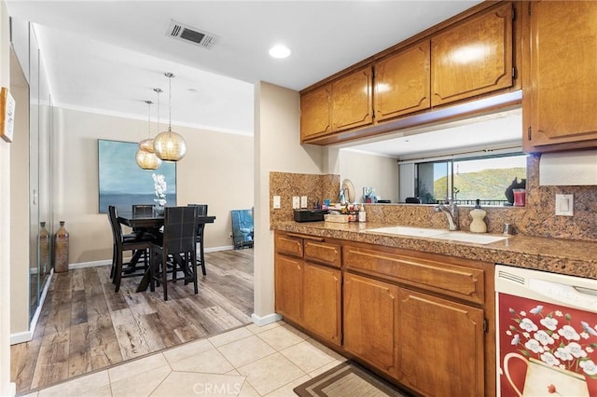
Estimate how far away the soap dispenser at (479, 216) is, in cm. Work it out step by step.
Endpoints: (478, 199), (478, 233)
Real size: about 23.0 cm
Apparent size = 233 - 199 = 34 px
Focal length: about 290 px
Distance from the camera = focal length * real size / apparent size = 290 * 23.0 / 34 = 196.2 cm
